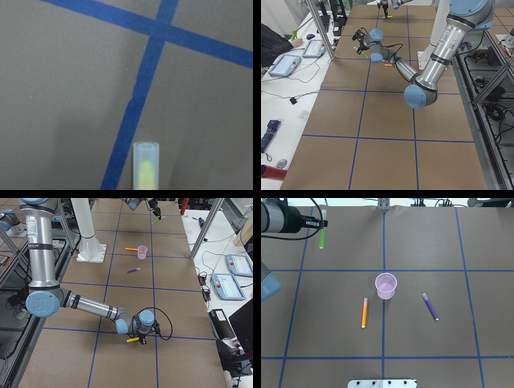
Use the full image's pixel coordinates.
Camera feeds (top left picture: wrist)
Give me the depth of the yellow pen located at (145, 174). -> Its depth is about 0.151 m.
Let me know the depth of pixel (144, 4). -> Around 0.146 m.
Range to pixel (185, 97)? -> Pixel (185, 97) sits about 0.153 m away.
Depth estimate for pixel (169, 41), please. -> Roughly 0.149 m.
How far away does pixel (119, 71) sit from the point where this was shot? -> It's 0.151 m away.
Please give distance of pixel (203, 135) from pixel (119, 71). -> That's roughly 0.067 m.
